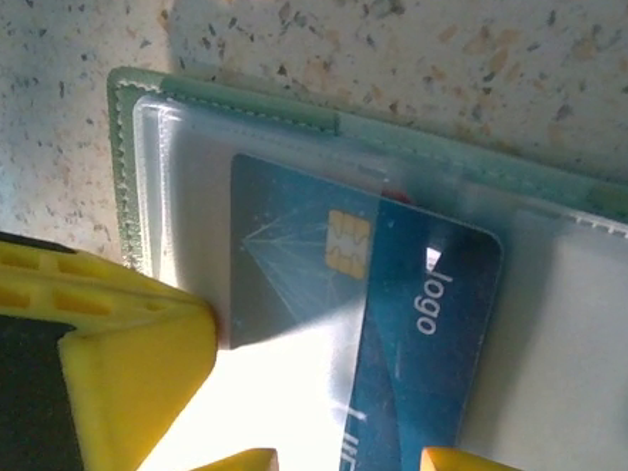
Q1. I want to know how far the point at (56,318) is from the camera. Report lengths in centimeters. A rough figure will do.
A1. 10

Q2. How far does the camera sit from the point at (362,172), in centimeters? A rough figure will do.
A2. 10

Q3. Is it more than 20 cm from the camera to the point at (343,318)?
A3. no

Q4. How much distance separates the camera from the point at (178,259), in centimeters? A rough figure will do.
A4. 14

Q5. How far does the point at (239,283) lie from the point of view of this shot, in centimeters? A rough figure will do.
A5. 12

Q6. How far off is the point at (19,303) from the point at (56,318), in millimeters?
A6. 10

